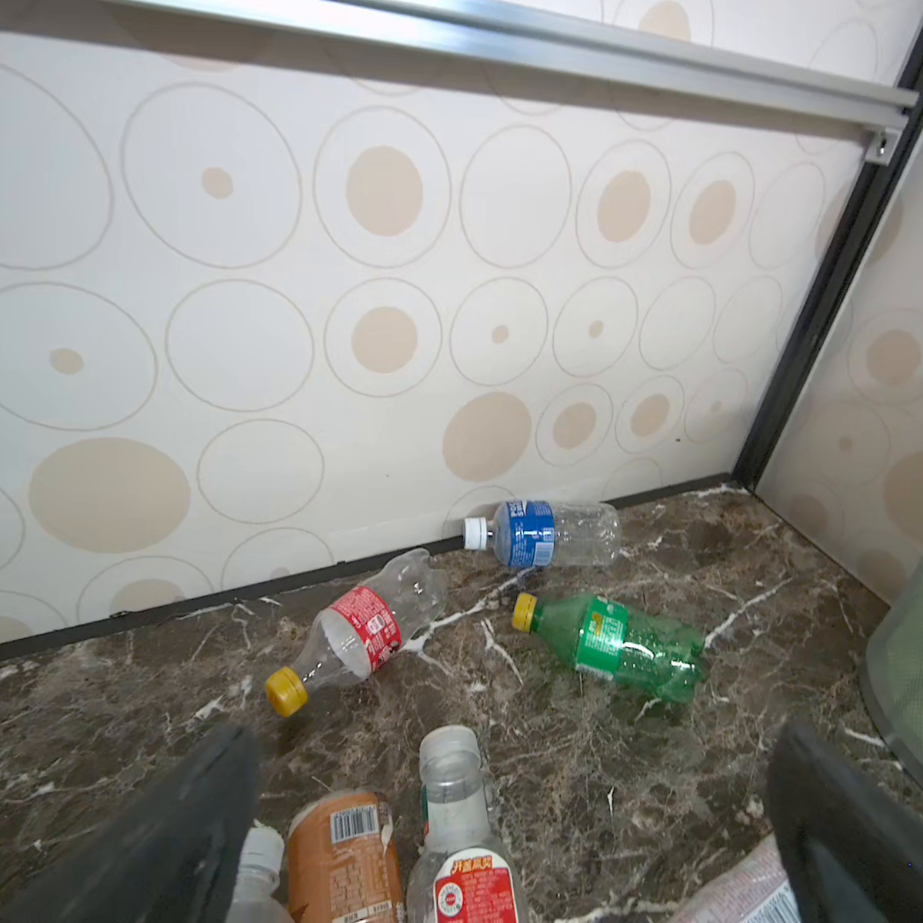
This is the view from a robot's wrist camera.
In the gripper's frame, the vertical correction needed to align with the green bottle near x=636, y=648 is 226 mm down.
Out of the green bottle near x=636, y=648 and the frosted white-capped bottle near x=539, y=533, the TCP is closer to the green bottle.
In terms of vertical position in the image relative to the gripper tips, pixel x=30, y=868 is further down.
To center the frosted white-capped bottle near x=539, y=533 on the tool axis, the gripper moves 34 mm right and 201 mm down.
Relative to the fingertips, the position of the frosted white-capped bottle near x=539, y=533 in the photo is higher.
